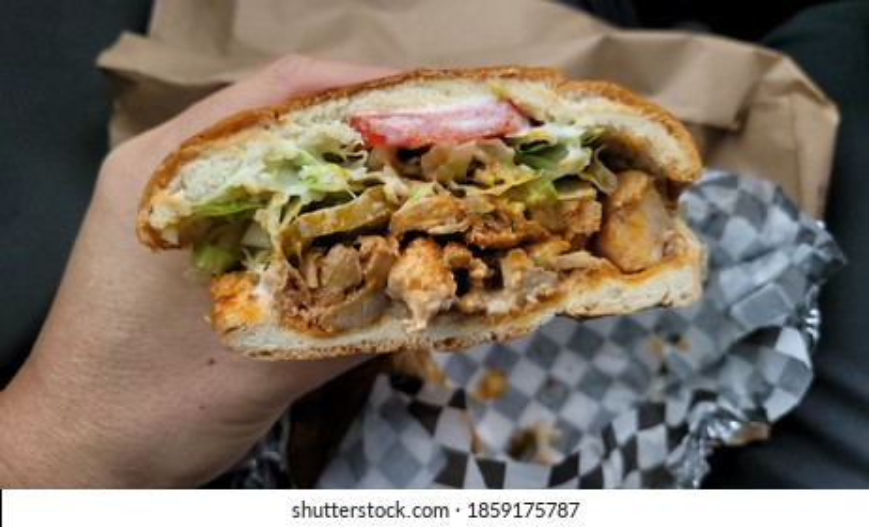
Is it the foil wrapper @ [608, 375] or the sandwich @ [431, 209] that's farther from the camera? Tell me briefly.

The farther one is the foil wrapper.

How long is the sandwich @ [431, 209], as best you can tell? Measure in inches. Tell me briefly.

I make the sandwich @ [431, 209] about 4.9 in.

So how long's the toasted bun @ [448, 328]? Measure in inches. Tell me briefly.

Best guess, 4.9 in.

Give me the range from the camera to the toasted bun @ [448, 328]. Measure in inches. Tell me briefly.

The toasted bun @ [448, 328] sits about 12.1 in away.

